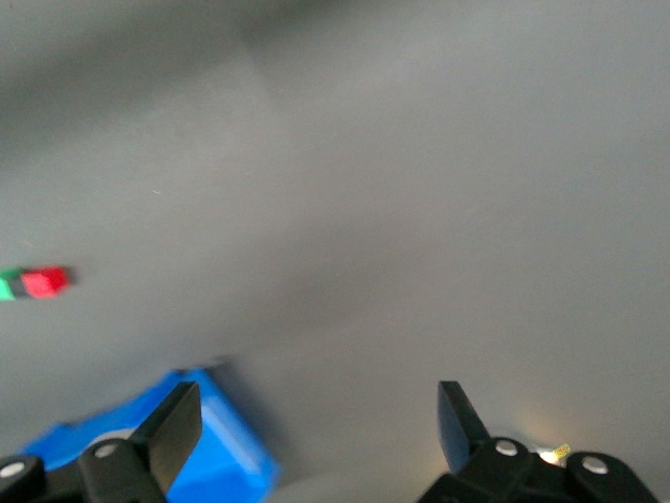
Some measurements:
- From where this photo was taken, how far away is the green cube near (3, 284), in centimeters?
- 63.2 centimeters
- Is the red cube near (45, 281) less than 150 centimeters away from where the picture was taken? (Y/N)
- Y
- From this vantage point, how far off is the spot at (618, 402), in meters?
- 0.678 meters
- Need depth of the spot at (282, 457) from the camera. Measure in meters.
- 0.759 meters
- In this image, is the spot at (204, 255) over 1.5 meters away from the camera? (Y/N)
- N
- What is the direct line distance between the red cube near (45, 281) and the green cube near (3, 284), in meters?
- 0.077 meters
